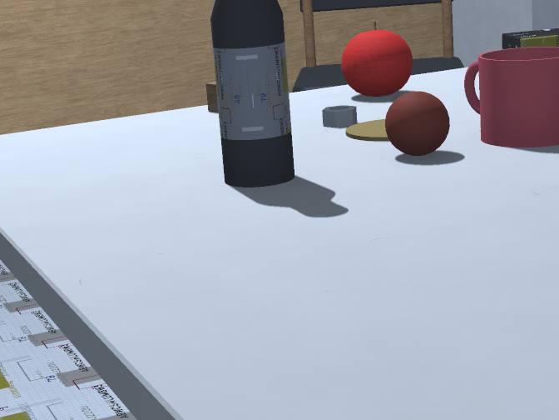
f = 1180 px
From the look of it, the ball at column 417, row 123 is 102 centimetres from the camera.
Seen from the camera, the nut at column 339, row 116 lies at a depth of 121 centimetres.
The camera sees the mug at column 527, row 96 at a depth of 104 centimetres.
